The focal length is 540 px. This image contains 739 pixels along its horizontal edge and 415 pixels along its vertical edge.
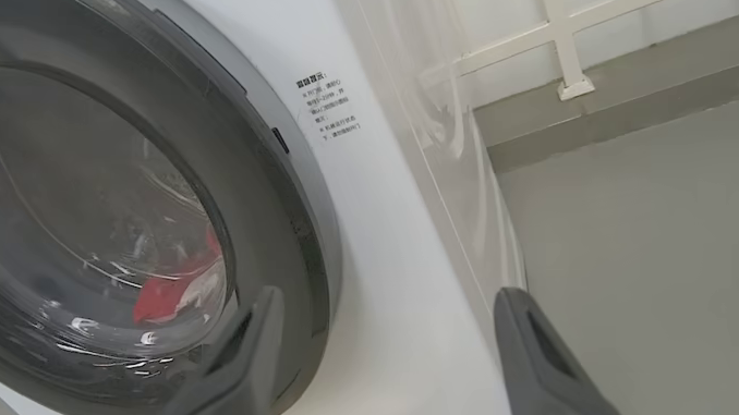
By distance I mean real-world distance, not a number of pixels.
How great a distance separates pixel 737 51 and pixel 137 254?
1.142 m

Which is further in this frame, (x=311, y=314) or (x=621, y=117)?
(x=621, y=117)

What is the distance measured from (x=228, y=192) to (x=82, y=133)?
18.7 cm

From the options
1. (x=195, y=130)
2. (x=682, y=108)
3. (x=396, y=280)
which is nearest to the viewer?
(x=195, y=130)

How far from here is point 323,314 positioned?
1.308 feet

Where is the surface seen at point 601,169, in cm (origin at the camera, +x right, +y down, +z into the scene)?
(42.3, -6.9, 98.5)

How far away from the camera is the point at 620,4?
3.463 ft

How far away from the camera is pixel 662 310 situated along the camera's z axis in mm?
675

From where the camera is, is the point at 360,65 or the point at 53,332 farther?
the point at 53,332

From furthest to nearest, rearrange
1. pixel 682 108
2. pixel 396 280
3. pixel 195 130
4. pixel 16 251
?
1. pixel 682 108
2. pixel 16 251
3. pixel 396 280
4. pixel 195 130

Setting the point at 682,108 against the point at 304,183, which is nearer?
the point at 304,183

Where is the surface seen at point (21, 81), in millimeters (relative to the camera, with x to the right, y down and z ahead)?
(-269, -97, 403)

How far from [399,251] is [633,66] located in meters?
0.950

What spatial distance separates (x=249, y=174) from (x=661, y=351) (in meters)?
0.543

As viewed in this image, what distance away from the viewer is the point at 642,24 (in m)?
1.170

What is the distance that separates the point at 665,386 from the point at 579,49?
83.1 cm

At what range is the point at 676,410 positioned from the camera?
562 mm

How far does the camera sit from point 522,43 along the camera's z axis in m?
1.087

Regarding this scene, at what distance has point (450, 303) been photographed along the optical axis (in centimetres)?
43.7

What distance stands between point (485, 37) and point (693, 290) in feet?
2.284

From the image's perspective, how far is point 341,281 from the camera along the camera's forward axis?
1.395ft

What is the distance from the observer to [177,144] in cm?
35.8

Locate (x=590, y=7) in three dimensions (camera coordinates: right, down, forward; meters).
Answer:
(0.446, -0.409, 1.091)
